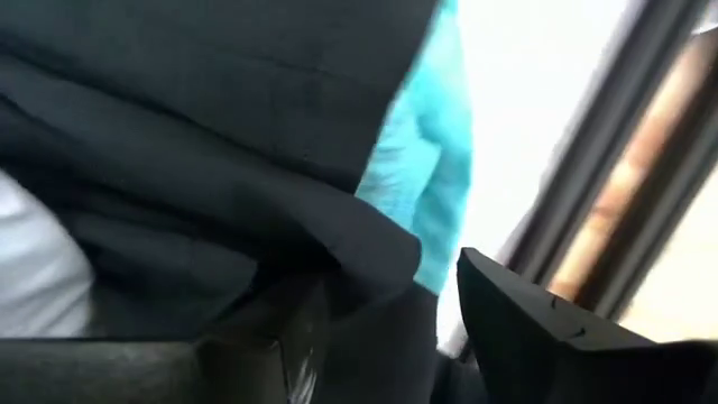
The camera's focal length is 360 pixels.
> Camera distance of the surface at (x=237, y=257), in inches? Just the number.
4.0
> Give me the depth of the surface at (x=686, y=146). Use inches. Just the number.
7.6
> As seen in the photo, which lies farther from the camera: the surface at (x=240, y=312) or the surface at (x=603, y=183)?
surface at (x=603, y=183)
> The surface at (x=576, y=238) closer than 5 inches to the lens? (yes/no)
No
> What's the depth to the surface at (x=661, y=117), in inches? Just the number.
7.6
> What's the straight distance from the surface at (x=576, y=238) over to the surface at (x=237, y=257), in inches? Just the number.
7.7
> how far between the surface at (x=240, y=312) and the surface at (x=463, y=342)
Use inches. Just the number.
7.8
